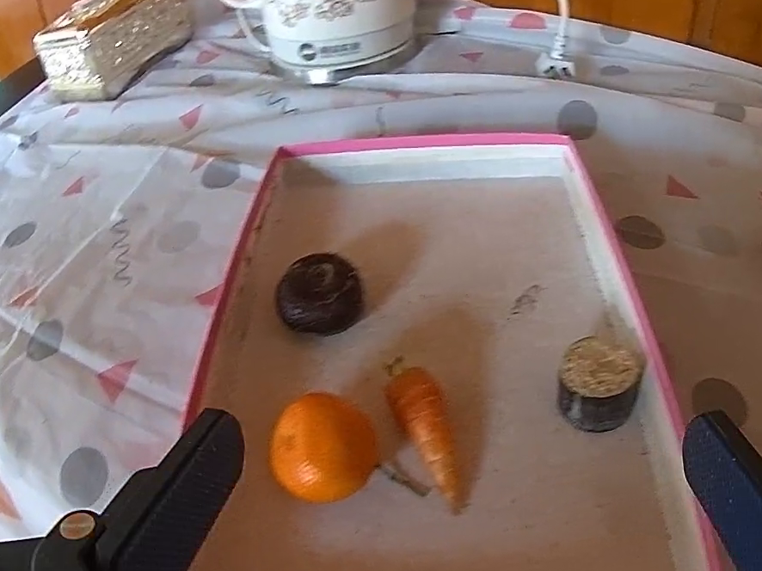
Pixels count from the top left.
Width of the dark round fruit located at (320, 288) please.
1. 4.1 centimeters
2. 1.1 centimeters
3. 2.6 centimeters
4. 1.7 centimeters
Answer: 1.
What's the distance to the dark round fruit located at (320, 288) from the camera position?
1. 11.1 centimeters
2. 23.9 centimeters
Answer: 2.
